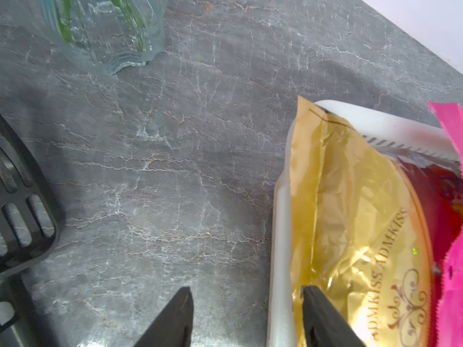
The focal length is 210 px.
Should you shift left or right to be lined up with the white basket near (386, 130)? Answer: Right!
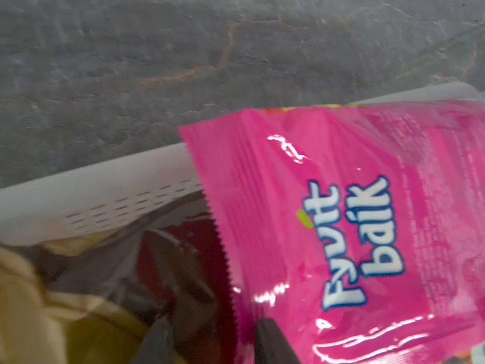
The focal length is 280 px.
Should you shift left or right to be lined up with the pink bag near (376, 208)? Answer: Right!
